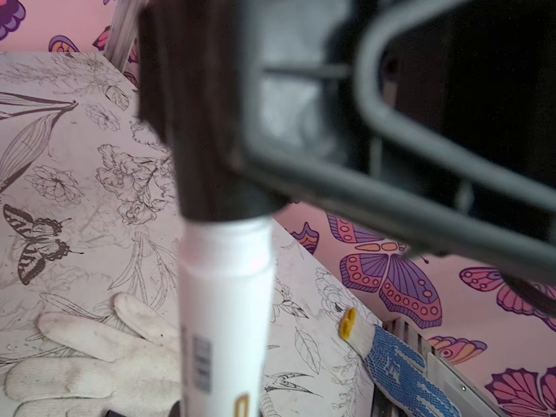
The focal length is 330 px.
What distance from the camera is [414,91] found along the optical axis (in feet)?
0.268

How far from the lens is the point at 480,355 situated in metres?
0.633

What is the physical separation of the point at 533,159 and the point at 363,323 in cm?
52.1

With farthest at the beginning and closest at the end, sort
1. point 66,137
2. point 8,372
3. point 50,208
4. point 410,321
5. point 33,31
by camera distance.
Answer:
point 410,321 > point 33,31 > point 66,137 > point 50,208 > point 8,372

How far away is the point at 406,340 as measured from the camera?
616 millimetres

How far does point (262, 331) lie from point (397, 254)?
607mm

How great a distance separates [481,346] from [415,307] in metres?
0.113

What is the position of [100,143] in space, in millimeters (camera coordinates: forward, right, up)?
(450, -256, 88)

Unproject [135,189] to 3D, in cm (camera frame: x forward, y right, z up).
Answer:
(43.3, -19.7, 2.5)

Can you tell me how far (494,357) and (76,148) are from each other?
2.388 ft

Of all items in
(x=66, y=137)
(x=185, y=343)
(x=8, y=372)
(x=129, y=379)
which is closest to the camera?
(x=185, y=343)

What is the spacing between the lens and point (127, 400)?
10.04 inches

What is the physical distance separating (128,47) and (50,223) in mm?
464

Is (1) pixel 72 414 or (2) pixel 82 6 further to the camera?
(2) pixel 82 6

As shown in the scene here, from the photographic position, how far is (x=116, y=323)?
29.4 cm

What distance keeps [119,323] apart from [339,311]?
356 millimetres

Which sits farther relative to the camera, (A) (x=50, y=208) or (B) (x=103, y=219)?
(B) (x=103, y=219)

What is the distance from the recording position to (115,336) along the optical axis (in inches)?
11.09

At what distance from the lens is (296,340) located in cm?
44.3

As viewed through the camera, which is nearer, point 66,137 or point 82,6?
point 66,137

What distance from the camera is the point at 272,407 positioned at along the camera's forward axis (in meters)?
0.351

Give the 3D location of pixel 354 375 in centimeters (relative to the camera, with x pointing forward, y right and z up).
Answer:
(47.2, 9.9, -21.3)

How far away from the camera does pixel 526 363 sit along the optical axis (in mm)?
615
